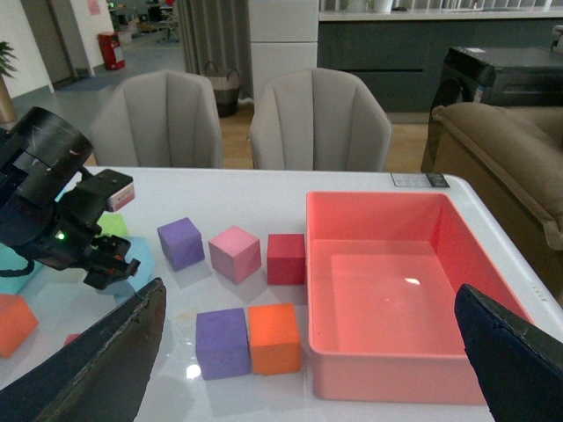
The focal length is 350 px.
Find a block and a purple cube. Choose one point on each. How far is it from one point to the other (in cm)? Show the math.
Block: pixel (222, 334), depth: about 42.5 cm
Purple cube: pixel (180, 237), depth: about 59.2 cm
Offset across the image: about 14.5 cm
Depth offset = 59.2 - 42.5 = 16.7 cm
Total distance = sqrt(offset across the image^2 + depth offset^2) = sqrt(14.5^2 + 16.7^2) = 22.1 cm
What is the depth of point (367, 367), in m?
0.37
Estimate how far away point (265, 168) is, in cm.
116.3
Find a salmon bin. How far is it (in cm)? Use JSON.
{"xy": [391, 255], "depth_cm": 63.5}
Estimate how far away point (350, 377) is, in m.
0.38
